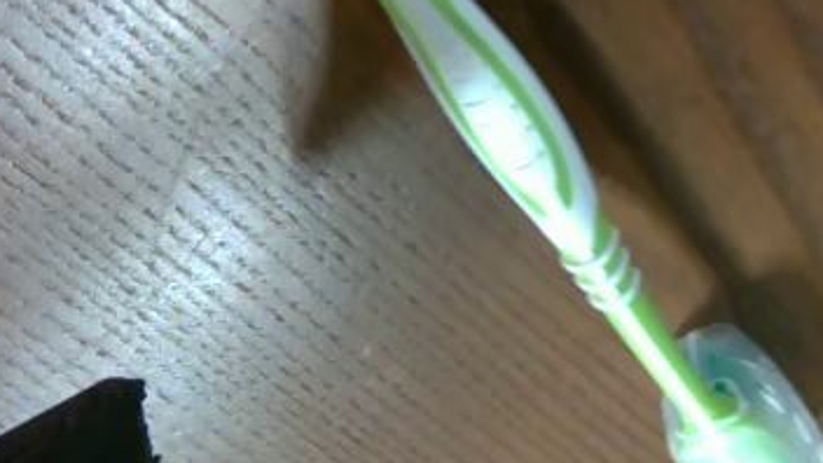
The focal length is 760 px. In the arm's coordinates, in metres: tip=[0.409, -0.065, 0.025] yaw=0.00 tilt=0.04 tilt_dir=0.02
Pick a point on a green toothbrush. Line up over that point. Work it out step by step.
Green toothbrush: at (749, 447)
Spot straight below the gripper: (483, 255)
Error right in the picture ≈ 0.041 m
Error up in the picture ≈ -0.020 m
Picture right, in the arm's axes = (cos(yaw), sin(yaw)) = (cos(0.00), sin(0.00)) = (1.000, 0.000)
Picture up, in the arm's axes = (-sin(yaw), cos(yaw)) = (0.000, 1.000)
Move = error right * picture right + error up * picture up = 0.041 * (1.000, 0.000) + (-0.020) * (0.000, 1.000) = (0.041, -0.020) m
New position = tip + move = (0.409, -0.065) + (0.041, -0.020) = (0.450, -0.085) m
Length of the move = sqrt(0.041^2 + (-0.020)^2) = 0.046 m
Lined up to begin with (within 0.02 m)? 0.046 >= 0.02, so no
